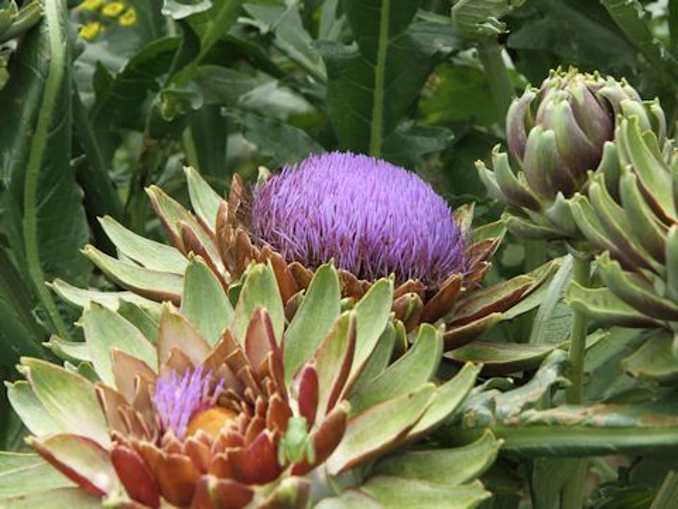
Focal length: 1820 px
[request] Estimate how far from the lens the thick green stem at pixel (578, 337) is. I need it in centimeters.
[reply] 68.5 cm
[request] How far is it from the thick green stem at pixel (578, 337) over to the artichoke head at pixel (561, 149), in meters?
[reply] 0.072 m
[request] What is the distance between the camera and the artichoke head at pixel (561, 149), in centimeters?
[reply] 67.2 cm
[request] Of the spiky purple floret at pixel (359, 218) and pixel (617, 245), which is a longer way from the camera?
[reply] The spiky purple floret at pixel (359, 218)
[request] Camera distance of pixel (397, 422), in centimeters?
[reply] 62.5 cm
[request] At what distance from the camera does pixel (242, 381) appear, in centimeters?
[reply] 64.2 cm
